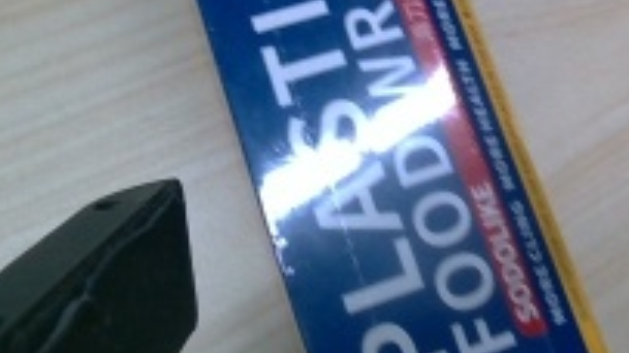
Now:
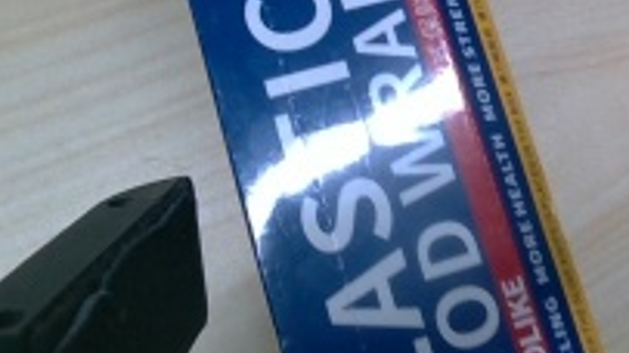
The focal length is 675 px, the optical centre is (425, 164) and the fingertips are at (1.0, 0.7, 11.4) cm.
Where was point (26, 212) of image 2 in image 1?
[32, 170]
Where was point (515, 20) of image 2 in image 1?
out of view
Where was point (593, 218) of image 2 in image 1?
[562, 163]
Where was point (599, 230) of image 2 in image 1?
[569, 174]
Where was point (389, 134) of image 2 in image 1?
[366, 62]
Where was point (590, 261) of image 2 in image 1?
[562, 202]
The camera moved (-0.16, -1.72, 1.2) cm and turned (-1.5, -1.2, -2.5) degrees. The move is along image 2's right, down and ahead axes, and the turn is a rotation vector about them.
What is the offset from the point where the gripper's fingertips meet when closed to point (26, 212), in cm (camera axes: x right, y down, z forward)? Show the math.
Same point in image 1: (32, 170)
Lens distortion: small
Without the rotation = (32, 170) rotated by (1.5, 1.2, 2.5) degrees = (51, 136)
Parallax in y = 136 − 212 = -76 px
Pixels from centre = 136 − 164 = -28 px
Depth = (focal length × move down − pixels from centre × move ahead) / parallax = (675 × (-1.72) − (-28) × 1.2) / (-76) = (-1161 − (-33.6)) / (-76) = -1127.4 / (-76) = 14.8 cm
Right of the camera = (x − centre x) × depth / focal length = (26 − 425) × 14.8 / 675 = -8.7 cm
Down from the camera = (y − centre y) × depth / focal length = (212 − 164) × 14.8 / 675 = 1.1 cm
Offset = (right, down, depth) − fingertips = (-8.7, 1.1, 14.8) − (1.0, 0.7, 11.4) = (-9.7, 0.4, 3.4) cm
Between the fingers? no
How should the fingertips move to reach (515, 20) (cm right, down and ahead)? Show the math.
Same point in image 1: out of view, so can't triangulate
Depth ≈ 17.9 cm
Right of the camera = (x − centre x) × depth / focal length = (515 − 425) × 17.9 / 675 = 2.4 cm
Down from the camera = (y − centre y) × depth / focal length = (20 − 164) × 17.9 / 675 = -3.8 cm
Offset = (right, down, depth) − fingertips = (2.4, -3.8, 17.9) − (1.0, 0.7, 11.4) = (1.4, -4.5, 6.5) cm
Between the fingers? no
